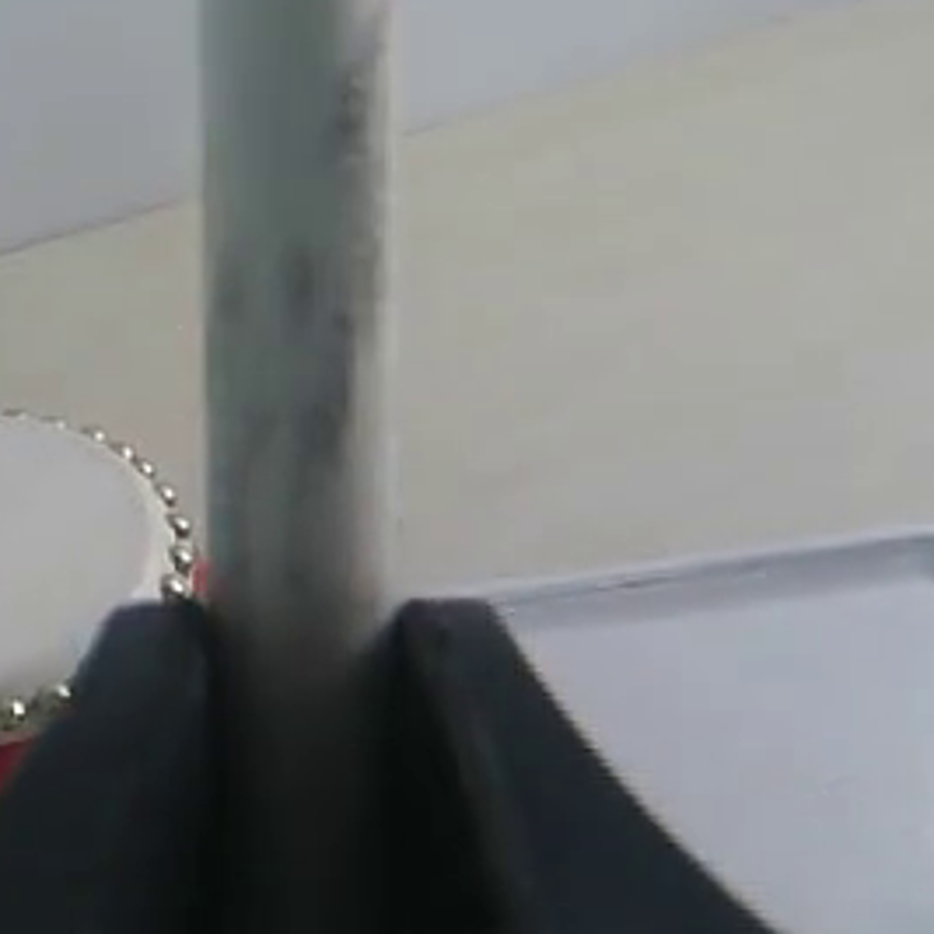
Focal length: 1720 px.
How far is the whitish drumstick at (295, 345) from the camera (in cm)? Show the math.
Real span ~ 1.1 cm
Edges: (206, 346), (384, 345)
Apparent span = sqrt((384 - 206)**2 + (346 - 345)**2) = 178 px
Depth = focal length * real span / apparent span = 1720 * 1.1 / 178 = 10.6 cm
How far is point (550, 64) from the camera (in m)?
0.87
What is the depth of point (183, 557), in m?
0.46
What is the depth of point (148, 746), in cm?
9.4
